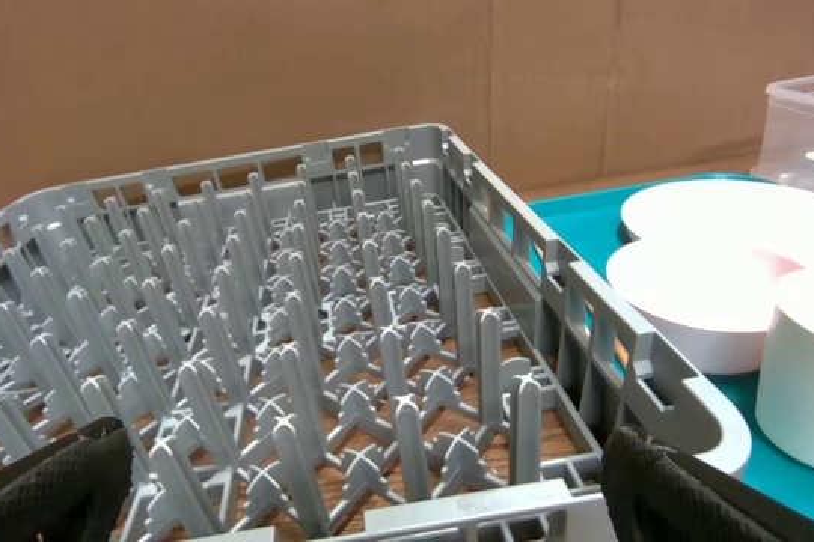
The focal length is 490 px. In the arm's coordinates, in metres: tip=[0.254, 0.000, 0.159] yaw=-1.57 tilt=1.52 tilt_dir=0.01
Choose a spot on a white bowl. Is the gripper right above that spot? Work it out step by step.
White bowl: pixel (700, 285)
Going straight down, the gripper lands: below the picture
Error right in the picture ~ 0.235 m
Error up in the picture ~ 0.251 m
Picture right, in the arm's axes = (cos(yaw), sin(yaw)) = (cos(-1.57), sin(-1.57)) = (0.001, -1.000)
Picture up, in the arm's axes = (-sin(yaw), cos(yaw)) = (1.000, 0.001)
Move = error right * picture right + error up * picture up = 0.235 * (0.001, -1.000) + 0.251 * (1.000, 0.001) = (0.251, -0.235) m
New position = tip + move = (0.254, 0.000) + (0.251, -0.235) = (0.505, -0.235) m
Length of the move = sqrt(0.251**2 + (-0.235)**2) = 0.344 m
Lined up (within 0.02 m)? 0.344 >= 0.02, so no
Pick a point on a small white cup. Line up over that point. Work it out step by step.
Small white cup: pixel (804, 383)
Going straight down, the gripper lands: below the picture
Error right in the picture ~ 0.201 m
Error up in the picture ~ 0.115 m
Picture right, in the arm's axes = (cos(yaw), sin(yaw)) = (cos(-1.57), sin(-1.57)) = (0.001, -1.000)
Picture up, in the arm's axes = (-sin(yaw), cos(yaw)) = (1.000, 0.001)
Move = error right * picture right + error up * picture up = 0.201 * (0.001, -1.000) + 0.115 * (1.000, 0.001) = (0.115, -0.201) m
New position = tip + move = (0.254, 0.000) + (0.115, -0.201) = (0.369, -0.201) m
Length of the move = sqrt(0.115**2 + (-0.201)**2) = 0.232 m
Already lined up (within 0.02 m)? 0.232 >= 0.02, so no
